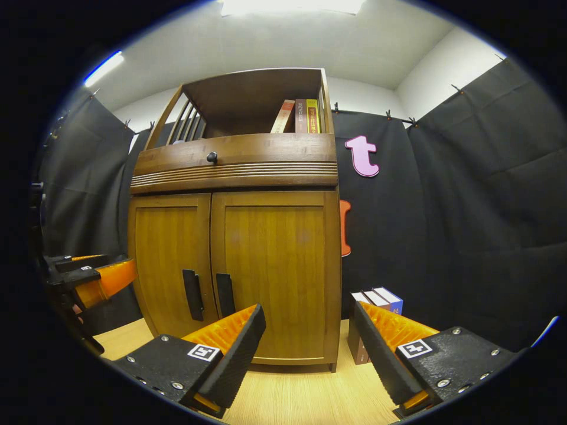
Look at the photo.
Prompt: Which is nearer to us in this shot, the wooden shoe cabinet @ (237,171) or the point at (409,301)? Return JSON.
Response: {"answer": "wooden shoe cabinet @ (237,171)"}

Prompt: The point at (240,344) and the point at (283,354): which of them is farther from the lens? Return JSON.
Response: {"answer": "point at (283,354)"}

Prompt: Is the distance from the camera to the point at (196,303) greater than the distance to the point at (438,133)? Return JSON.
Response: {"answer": false}

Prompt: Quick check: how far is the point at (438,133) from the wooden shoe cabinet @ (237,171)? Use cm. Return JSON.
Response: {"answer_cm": 112.2}

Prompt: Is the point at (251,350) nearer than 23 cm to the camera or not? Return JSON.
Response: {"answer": true}

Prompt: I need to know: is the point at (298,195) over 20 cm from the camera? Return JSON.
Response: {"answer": true}

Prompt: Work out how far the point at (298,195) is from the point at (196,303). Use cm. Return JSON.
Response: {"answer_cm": 36.0}

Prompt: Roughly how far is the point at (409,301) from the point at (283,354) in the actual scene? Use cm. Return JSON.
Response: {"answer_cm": 84.2}

